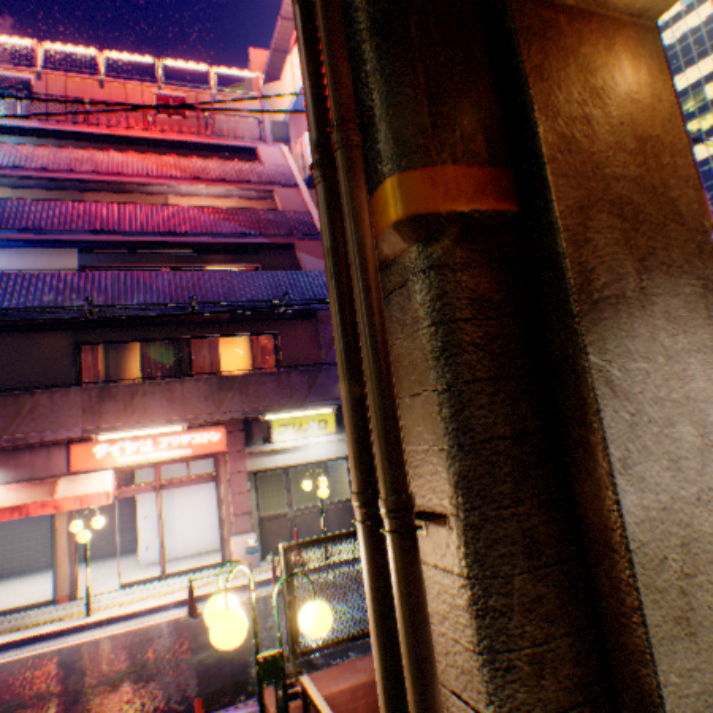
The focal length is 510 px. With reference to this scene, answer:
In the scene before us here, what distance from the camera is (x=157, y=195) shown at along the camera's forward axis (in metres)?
20.1

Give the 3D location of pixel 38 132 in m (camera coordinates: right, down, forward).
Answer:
(-12.58, -8.96, 20.00)

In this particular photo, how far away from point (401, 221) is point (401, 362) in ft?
3.38

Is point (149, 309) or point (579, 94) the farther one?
point (149, 309)

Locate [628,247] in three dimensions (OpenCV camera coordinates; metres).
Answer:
(1.89, -0.76, 3.44)

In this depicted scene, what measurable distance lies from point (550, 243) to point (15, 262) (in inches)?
694

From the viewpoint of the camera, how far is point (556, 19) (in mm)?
3622

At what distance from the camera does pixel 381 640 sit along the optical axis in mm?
3663

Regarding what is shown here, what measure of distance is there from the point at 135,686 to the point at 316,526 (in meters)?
7.68

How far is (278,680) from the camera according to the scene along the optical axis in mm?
4647

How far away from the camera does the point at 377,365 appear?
3417 mm

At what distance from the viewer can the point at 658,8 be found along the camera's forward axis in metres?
3.88

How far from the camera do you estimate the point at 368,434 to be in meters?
3.87

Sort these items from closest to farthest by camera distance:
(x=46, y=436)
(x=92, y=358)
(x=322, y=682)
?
(x=322, y=682), (x=46, y=436), (x=92, y=358)

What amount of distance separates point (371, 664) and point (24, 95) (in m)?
23.9

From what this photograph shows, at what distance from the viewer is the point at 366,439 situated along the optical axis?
3.86m

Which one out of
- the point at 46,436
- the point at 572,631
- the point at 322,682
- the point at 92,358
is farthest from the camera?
the point at 92,358

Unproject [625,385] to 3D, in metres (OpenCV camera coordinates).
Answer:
(1.71, 0.18, 3.20)

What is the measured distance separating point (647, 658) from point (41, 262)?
18379 millimetres

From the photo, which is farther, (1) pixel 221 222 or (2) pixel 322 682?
(1) pixel 221 222

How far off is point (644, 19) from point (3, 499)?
15474 millimetres

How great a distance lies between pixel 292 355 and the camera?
16.8 meters

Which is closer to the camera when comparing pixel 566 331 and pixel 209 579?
pixel 566 331
